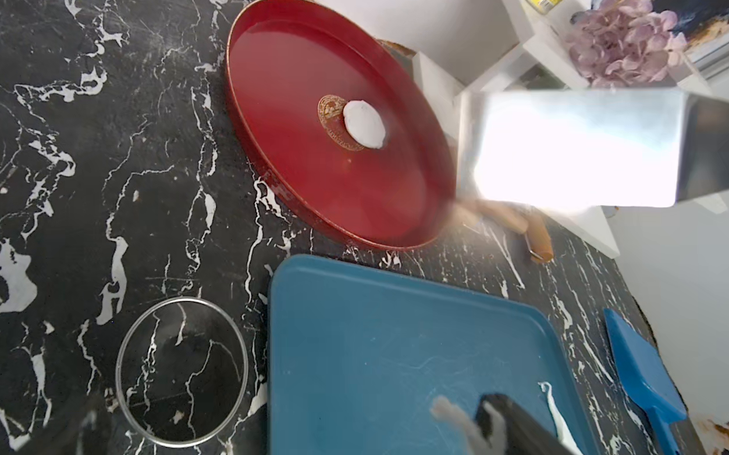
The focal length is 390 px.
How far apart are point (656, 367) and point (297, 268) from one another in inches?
22.60

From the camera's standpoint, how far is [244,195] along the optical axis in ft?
1.002

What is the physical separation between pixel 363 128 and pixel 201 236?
24.0cm

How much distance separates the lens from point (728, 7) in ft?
2.260

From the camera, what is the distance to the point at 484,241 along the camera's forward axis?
523mm

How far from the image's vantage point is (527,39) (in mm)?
445

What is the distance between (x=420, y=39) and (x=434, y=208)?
0.302m

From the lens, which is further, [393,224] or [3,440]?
[393,224]

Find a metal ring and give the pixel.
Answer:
[181,371]

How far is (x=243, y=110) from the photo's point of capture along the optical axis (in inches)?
13.25

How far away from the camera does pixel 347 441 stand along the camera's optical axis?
0.916 ft

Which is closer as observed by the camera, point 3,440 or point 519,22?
point 3,440

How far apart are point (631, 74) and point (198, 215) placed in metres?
0.475

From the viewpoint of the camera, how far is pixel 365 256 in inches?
14.62

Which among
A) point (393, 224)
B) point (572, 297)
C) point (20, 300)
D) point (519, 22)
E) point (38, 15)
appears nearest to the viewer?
point (20, 300)

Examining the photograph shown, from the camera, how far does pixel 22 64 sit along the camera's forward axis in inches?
8.77

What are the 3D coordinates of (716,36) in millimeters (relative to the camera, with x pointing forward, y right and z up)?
(734, 567, 300)

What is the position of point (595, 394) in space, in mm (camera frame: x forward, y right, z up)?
(535, 265, -182)
